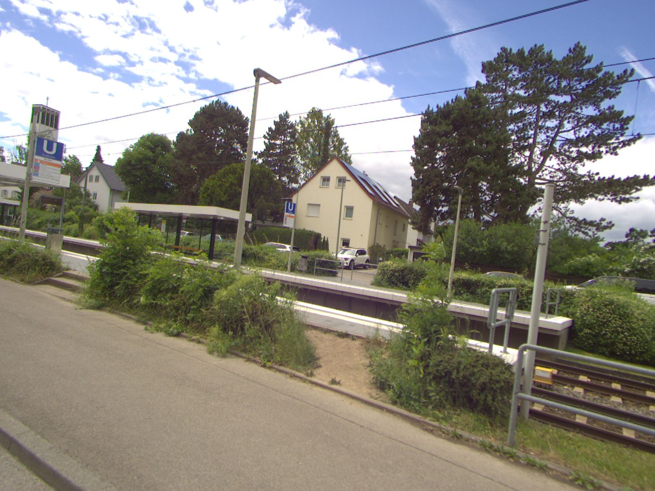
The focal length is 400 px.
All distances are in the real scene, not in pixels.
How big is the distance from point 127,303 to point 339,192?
32.1 meters

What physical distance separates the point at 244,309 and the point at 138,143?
5051 centimetres

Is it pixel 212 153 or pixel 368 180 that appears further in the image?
pixel 212 153

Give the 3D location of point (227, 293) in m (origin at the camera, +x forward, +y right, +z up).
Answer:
(5.72, -1.42, -0.66)

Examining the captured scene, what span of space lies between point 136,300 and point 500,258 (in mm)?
22397

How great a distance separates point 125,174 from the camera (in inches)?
1922

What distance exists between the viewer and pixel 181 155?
158 ft

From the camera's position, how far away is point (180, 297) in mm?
6590

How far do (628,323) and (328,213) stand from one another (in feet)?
94.4

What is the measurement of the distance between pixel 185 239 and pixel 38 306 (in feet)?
71.8

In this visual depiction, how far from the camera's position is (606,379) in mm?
9789

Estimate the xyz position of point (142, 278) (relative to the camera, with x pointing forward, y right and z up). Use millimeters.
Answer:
(7167, -3312, -567)

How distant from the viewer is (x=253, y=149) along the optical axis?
7.29 meters

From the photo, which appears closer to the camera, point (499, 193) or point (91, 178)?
point (499, 193)

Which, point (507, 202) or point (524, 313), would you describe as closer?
point (524, 313)

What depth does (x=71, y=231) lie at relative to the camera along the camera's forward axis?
3717 cm

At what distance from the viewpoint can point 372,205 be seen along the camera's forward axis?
1455 inches

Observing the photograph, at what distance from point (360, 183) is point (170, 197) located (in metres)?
25.9

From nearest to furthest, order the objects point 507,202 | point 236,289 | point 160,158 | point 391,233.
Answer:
1. point 236,289
2. point 507,202
3. point 391,233
4. point 160,158

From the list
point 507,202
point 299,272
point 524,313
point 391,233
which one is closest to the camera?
point 524,313

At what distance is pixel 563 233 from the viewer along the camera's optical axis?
24774mm

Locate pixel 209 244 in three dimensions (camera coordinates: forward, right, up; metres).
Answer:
(26.87, -7.89, 0.03)

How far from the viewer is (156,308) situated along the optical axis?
6802 millimetres
